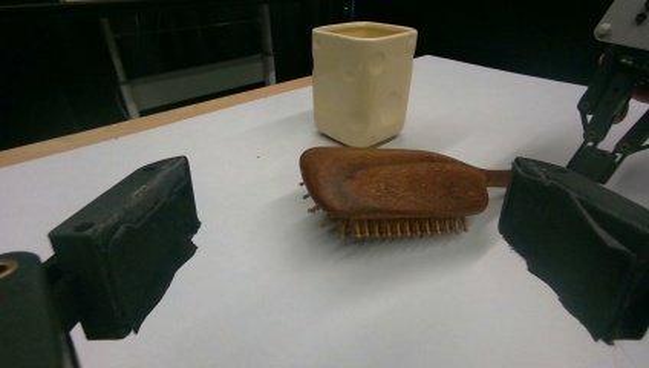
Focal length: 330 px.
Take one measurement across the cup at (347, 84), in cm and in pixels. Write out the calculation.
Actual span ≈ 9.8 cm
Opposite edges: (313, 84), (409, 84)
Span in pixels = 409 - 313 = 96 px
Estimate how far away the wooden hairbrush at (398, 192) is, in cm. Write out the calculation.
Actual span ≈ 12.2 cm
Opposite edges: (308, 192), (485, 192)
Span in pixels = 485 - 308 = 177 px
Depth = focal length · actual span / span in pixels = 330 · 12.2 / 177 = 22.7 cm
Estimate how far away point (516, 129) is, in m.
0.394
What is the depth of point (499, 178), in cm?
25.5
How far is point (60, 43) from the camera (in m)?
1.264
